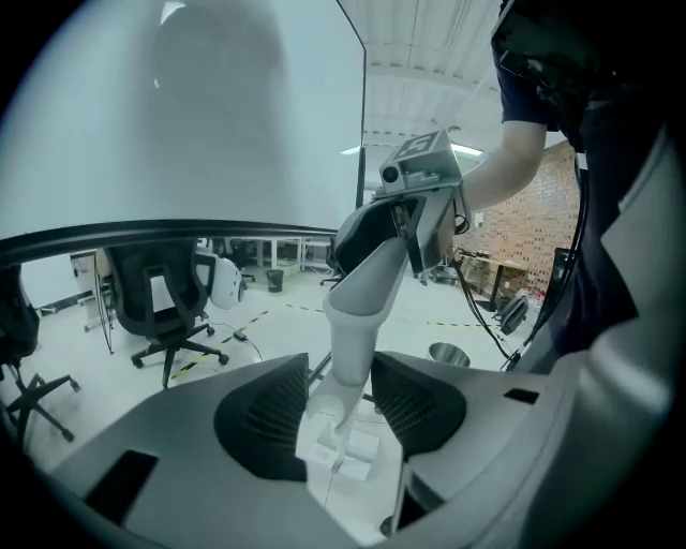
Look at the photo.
Point to a round metal bin. (447,355)
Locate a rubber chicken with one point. Not found.
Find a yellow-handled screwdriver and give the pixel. Yellow-handled screwdriver not found.
What's the distance from my viewpoint to pixel (332,180) in cm? Just the number. 37
